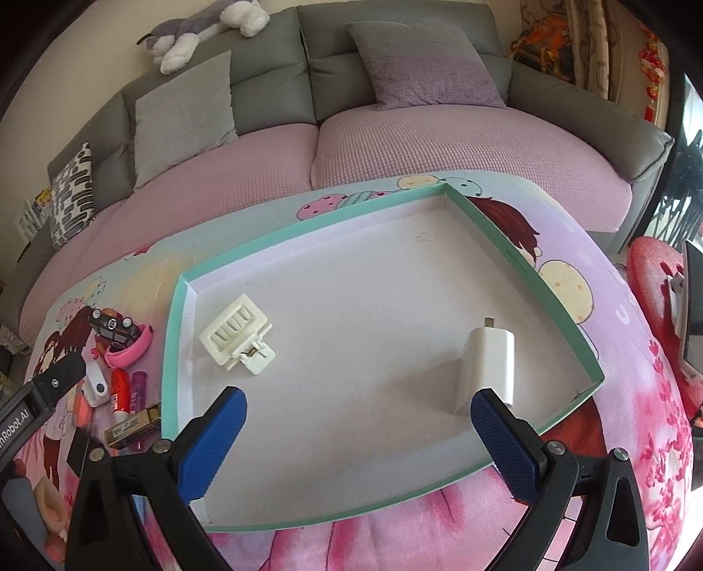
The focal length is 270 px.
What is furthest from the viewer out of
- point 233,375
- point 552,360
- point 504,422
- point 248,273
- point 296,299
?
point 248,273

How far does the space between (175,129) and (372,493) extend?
95.0cm

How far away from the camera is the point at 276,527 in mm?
112

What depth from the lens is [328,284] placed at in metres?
0.226

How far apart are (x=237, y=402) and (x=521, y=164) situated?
1.721ft

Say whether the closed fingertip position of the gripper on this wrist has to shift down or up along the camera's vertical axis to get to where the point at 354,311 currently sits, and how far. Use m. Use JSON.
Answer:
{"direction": "up", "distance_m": 0.036}

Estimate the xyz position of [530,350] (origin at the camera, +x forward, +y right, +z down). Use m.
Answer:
(0.162, 0.124, 0.029)

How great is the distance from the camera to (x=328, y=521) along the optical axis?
0.110 m

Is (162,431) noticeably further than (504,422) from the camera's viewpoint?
Yes

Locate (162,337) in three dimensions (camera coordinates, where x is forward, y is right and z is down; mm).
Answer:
(231, -204, 28)

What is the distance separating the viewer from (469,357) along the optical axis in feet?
0.450

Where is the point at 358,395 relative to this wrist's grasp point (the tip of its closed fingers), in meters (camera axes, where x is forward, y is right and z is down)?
(0.040, 0.000, 0.018)

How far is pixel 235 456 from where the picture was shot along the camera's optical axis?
0.155 meters

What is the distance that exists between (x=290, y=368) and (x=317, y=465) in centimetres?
7.2

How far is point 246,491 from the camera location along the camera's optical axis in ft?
0.461

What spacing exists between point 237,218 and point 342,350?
26.0 centimetres

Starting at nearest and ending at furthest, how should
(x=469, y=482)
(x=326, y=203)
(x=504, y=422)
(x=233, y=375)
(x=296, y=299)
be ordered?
(x=504, y=422) < (x=469, y=482) < (x=233, y=375) < (x=296, y=299) < (x=326, y=203)

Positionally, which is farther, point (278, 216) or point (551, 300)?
point (278, 216)

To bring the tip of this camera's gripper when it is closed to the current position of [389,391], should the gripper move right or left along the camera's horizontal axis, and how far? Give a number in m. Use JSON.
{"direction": "right", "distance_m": 0.020}

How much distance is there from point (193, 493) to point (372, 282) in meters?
0.191

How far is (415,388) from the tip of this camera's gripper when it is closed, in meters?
0.053

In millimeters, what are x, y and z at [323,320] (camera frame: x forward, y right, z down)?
(207, -25, 8)

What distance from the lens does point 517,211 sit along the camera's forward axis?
246mm

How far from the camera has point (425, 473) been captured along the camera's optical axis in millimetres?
135

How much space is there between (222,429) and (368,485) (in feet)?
0.319

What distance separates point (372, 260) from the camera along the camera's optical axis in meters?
0.234

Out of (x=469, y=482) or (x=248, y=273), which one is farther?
(x=248, y=273)
